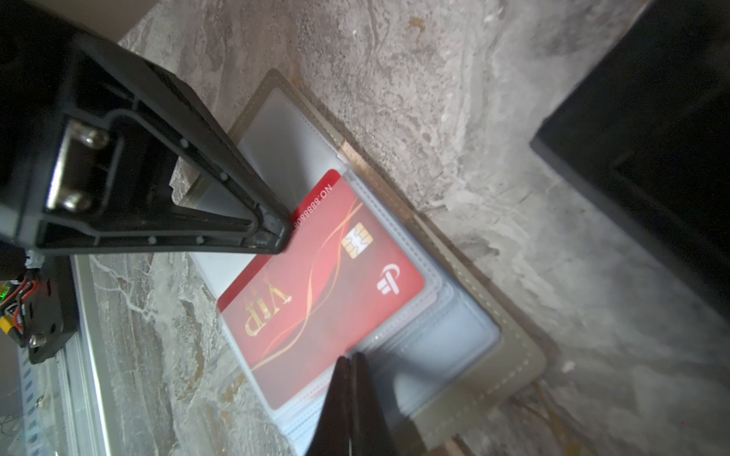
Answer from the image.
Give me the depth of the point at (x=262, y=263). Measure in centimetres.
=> About 11.3 centimetres.
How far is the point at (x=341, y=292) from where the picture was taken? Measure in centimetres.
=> About 9.7 centimetres.
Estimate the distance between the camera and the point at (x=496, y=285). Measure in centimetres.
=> About 8.6 centimetres.
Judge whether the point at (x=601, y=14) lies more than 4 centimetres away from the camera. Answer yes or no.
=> Yes.
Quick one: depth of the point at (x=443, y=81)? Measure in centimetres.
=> About 10.0 centimetres.
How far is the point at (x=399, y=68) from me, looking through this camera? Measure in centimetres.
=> About 10.8 centimetres.
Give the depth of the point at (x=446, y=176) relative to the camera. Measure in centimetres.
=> About 9.6 centimetres.
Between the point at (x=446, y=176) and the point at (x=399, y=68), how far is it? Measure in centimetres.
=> About 4.9 centimetres.
